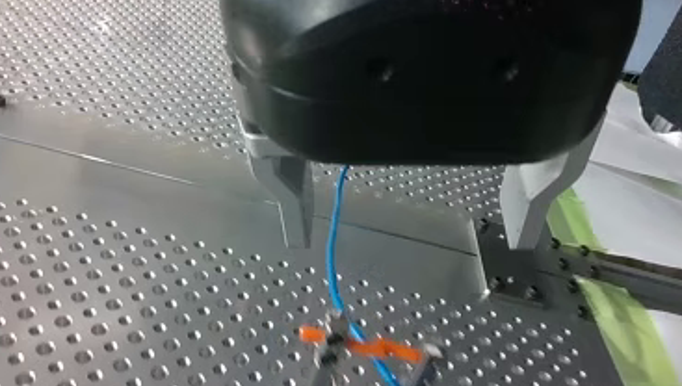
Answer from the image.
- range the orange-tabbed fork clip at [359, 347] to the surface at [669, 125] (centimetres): 87.3
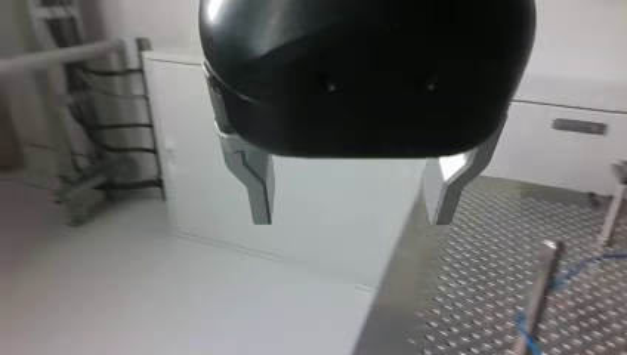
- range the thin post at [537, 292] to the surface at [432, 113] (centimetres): 27.1
